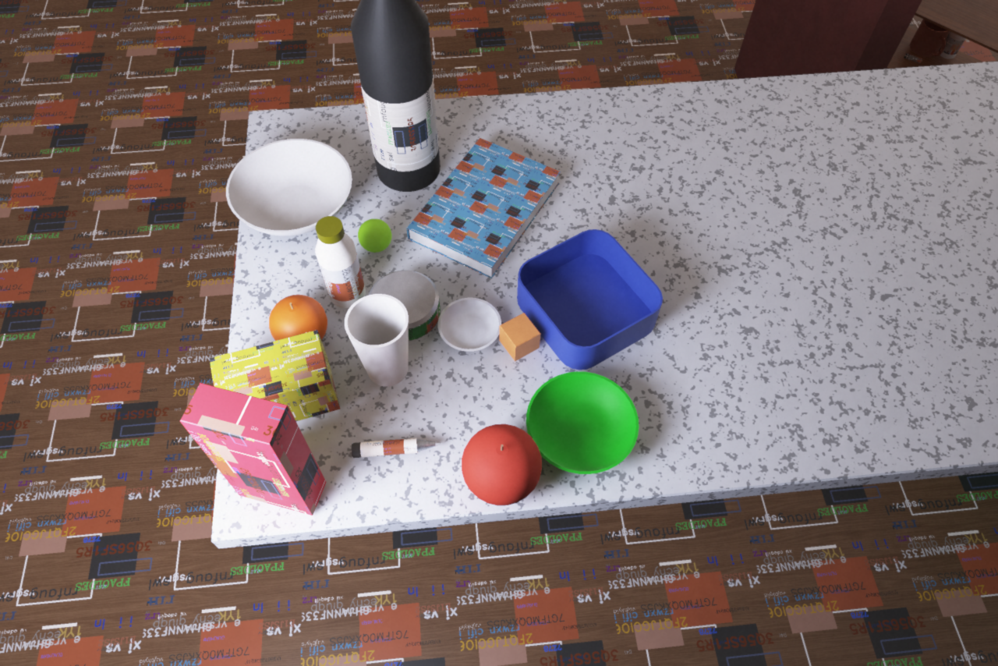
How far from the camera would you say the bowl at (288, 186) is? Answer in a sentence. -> Looking through the camera, the bowl at (288, 186) is about 1070 mm away.
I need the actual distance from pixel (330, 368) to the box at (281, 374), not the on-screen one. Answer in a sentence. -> The straight-line distance between pixel (330, 368) and the box at (281, 374) is 84 mm.
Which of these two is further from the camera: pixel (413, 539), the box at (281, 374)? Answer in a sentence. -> For pixel (413, 539) versus the box at (281, 374), the deeper object is pixel (413, 539).
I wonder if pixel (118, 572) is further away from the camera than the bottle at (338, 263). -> yep
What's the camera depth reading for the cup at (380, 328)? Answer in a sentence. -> In this image, the depth of the cup at (380, 328) is roughly 899 mm.
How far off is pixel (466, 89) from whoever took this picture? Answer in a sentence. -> Along the camera's viewing axis, pixel (466, 89) is 2312 mm out.
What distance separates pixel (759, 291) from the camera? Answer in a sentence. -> The distance between the lens and pixel (759, 291) is 989 mm.
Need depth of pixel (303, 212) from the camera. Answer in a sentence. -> The range from the camera to pixel (303, 212) is 1047 mm.
